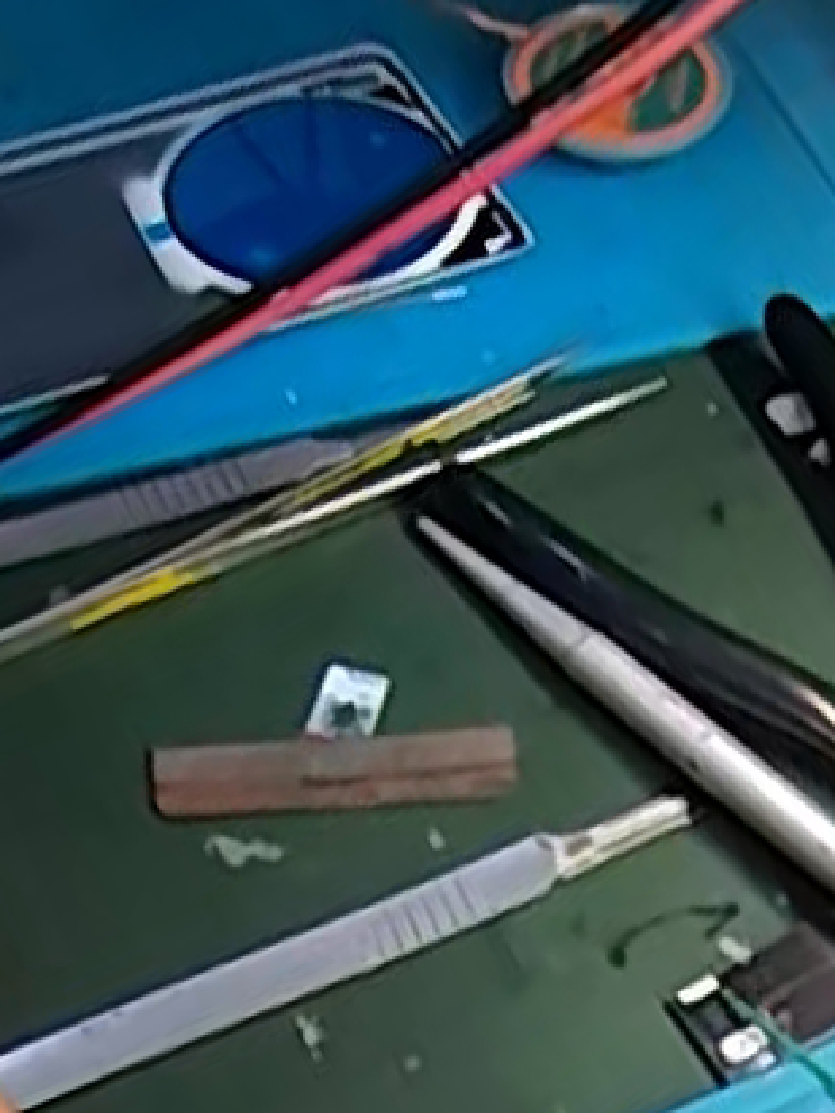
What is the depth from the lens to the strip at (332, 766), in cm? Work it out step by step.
Opposite edges: (149, 784), (516, 761)
Real span across the line of sight ≈ 5.9 cm
Apparent span = √((516 − 149)² + (784 − 761)²) = 368 px
Focal length ≈ 1900 px
Depth = focal length × real span ÷ apparent span = 1900 × 5.9 ÷ 368 = 30.5 cm
